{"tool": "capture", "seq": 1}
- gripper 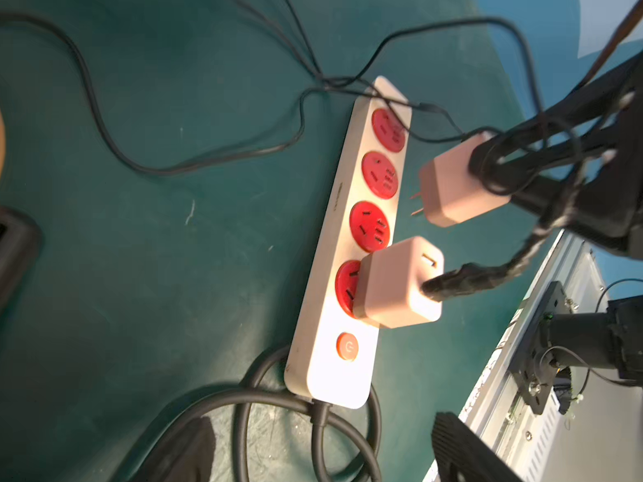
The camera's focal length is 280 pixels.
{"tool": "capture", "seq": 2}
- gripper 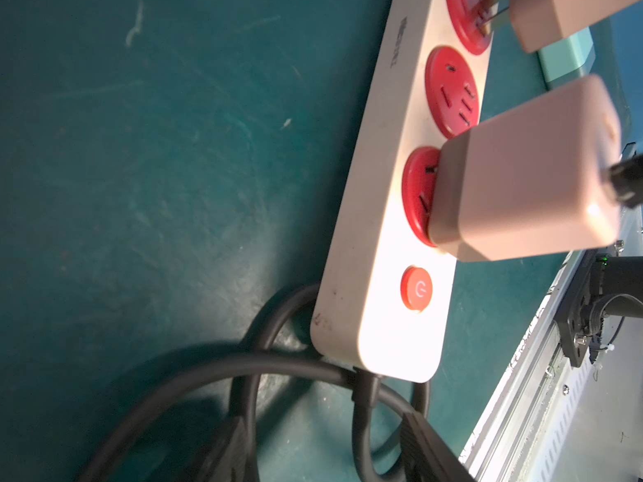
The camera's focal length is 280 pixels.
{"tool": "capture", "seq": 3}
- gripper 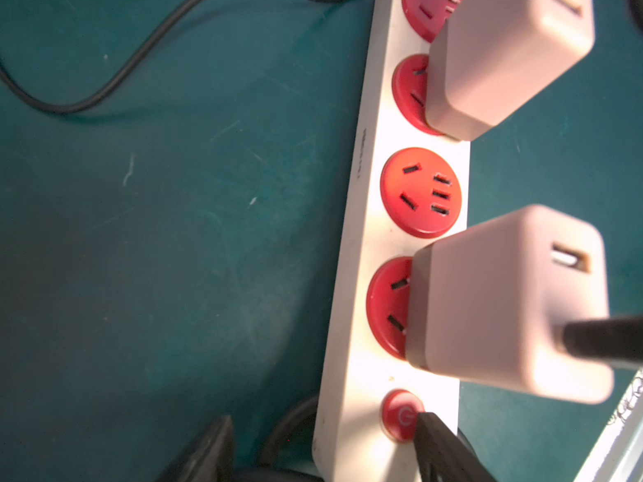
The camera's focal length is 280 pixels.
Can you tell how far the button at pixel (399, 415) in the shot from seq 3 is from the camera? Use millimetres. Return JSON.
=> {"answer_mm": 88}
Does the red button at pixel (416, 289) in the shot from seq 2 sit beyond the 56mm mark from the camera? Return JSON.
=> {"answer": true}
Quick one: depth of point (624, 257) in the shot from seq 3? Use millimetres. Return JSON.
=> {"answer_mm": 175}
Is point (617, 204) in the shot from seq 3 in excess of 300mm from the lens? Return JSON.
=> {"answer": false}
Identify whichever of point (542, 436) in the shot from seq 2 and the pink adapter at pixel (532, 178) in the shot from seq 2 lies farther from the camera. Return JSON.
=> {"answer": "point (542, 436) in the shot from seq 2"}
